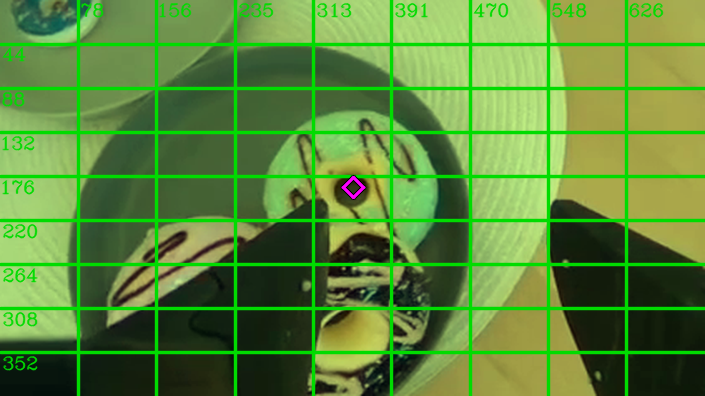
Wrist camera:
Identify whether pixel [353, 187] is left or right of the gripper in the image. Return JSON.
{"answer": "left"}
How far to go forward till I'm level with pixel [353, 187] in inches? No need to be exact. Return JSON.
{"answer_in": 6}
